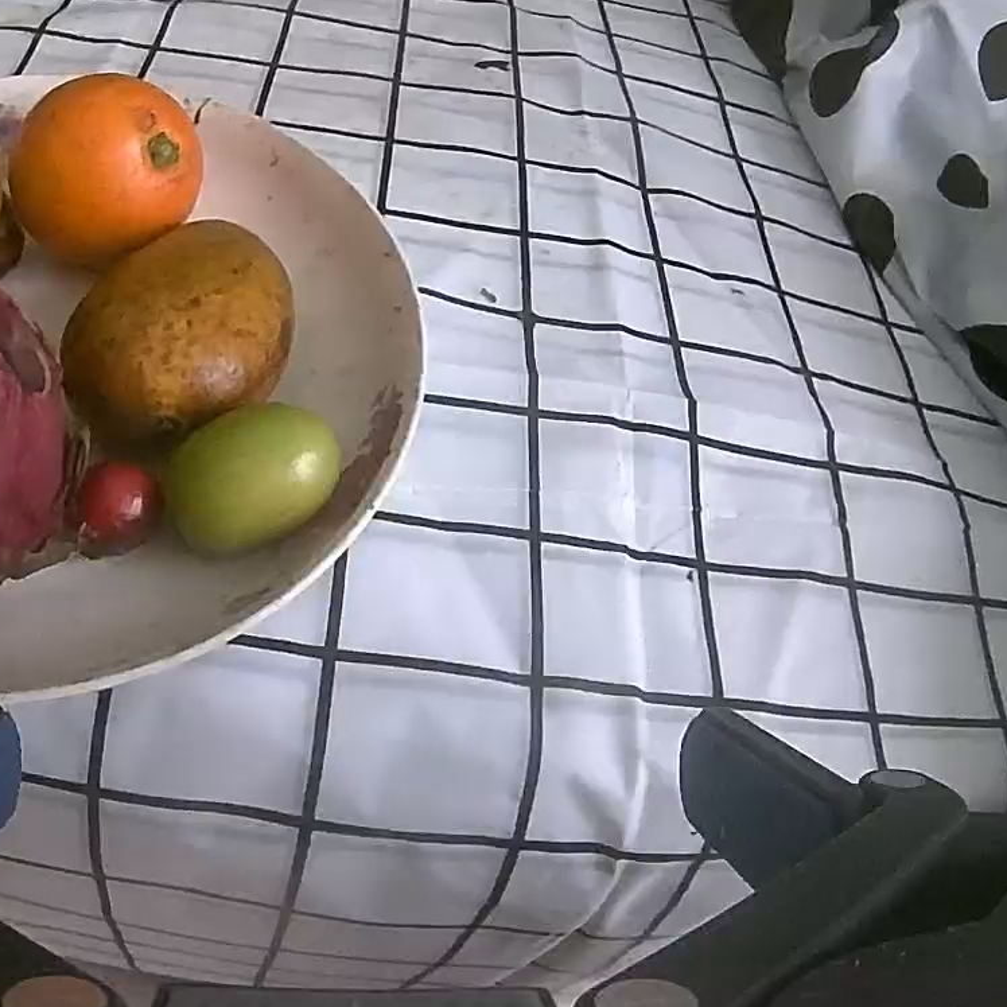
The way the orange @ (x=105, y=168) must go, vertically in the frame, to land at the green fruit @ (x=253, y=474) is down.
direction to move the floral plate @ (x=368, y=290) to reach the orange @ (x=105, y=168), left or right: left
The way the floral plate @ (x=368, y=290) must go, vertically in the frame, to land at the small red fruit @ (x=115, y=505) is down.
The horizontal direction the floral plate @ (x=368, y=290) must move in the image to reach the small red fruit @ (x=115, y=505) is left.
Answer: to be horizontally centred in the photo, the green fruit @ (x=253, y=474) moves right.
